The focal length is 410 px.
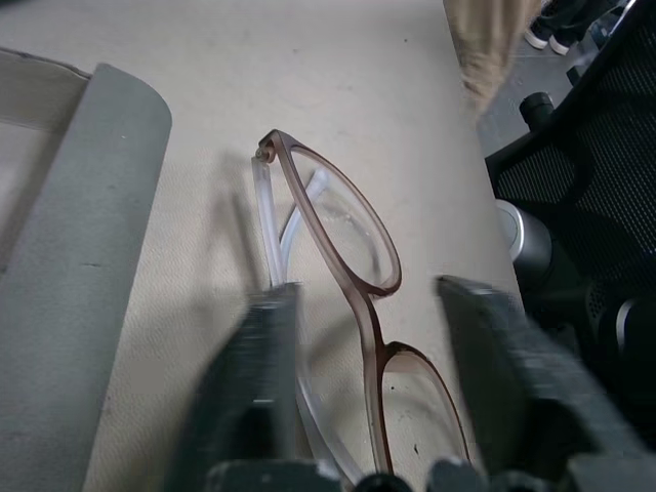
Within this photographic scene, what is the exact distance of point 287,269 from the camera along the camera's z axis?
0.421 ft

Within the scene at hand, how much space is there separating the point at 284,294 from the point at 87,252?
0.139 feet

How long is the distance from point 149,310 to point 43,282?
35 millimetres

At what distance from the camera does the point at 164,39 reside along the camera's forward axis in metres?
0.161

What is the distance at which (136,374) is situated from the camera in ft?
0.327

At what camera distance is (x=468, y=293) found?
85mm

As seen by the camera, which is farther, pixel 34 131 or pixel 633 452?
pixel 34 131

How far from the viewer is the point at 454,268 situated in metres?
0.152

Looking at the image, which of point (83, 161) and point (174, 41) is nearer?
point (83, 161)

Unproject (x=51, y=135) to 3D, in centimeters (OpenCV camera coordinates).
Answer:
(-8.4, -3.4, 12.2)

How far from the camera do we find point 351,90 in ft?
0.596

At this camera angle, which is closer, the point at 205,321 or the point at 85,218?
the point at 85,218

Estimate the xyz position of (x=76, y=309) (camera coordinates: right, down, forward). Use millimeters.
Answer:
(-49, 12, 78)

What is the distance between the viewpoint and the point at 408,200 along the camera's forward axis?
159mm

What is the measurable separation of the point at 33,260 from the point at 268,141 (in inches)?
3.23

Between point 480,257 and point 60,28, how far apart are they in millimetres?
178

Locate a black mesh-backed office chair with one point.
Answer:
(585, 206)

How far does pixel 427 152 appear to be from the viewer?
177 millimetres
